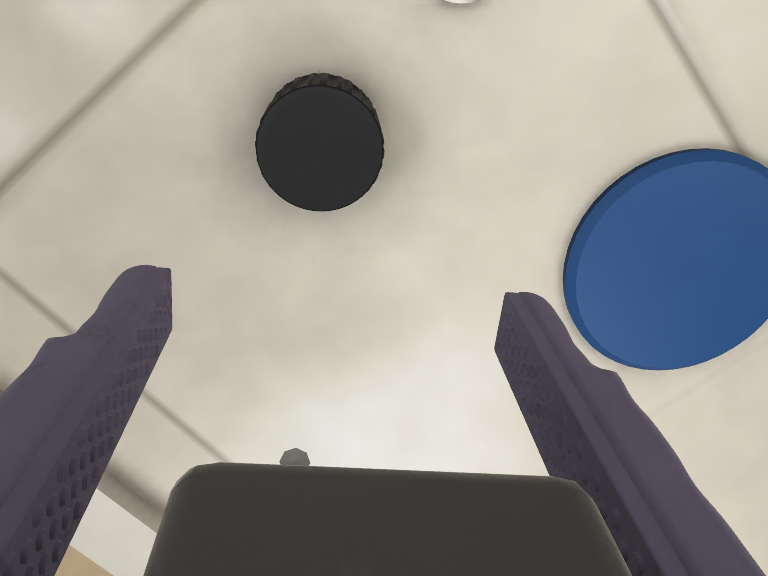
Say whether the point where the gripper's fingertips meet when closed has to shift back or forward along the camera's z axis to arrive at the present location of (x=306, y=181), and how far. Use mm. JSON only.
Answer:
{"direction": "forward", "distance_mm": 101}

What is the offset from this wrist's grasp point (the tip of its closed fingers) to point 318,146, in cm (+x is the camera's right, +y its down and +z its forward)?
(-1.5, -6.1, 9.5)

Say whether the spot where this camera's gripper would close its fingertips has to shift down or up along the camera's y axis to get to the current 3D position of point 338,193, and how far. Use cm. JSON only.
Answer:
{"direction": "up", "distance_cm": 4.4}

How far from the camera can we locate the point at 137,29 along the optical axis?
10.76 inches

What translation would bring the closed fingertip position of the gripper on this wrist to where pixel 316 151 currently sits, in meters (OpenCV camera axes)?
(-0.015, -0.059, 0.096)

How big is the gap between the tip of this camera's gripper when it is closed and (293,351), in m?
0.177

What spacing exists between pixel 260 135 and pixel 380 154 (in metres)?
0.047

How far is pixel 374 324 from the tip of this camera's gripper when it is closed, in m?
0.169

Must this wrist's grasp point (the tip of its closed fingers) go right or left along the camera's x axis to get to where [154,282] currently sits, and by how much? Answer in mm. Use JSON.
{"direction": "left", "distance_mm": 40}

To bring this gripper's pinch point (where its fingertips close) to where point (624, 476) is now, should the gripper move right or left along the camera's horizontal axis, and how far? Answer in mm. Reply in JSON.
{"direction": "right", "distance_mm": 48}

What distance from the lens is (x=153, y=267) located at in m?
0.158

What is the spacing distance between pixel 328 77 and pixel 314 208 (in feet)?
0.175

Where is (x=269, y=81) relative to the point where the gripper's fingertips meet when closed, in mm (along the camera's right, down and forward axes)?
(-37, -93, 117)

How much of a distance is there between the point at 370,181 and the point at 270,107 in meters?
0.048

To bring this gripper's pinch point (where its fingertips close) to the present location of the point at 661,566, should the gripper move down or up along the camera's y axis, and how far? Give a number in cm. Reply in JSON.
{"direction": "down", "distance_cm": 3.1}

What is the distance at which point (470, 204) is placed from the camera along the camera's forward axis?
313 mm

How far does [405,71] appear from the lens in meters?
0.286

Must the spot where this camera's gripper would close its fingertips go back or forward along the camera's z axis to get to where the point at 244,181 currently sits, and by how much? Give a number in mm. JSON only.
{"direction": "forward", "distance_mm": 134}

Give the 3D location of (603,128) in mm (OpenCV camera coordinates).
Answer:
(98, -71, 302)

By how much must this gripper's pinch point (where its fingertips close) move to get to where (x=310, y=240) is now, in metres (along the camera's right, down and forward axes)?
(-0.023, -0.028, 0.147)
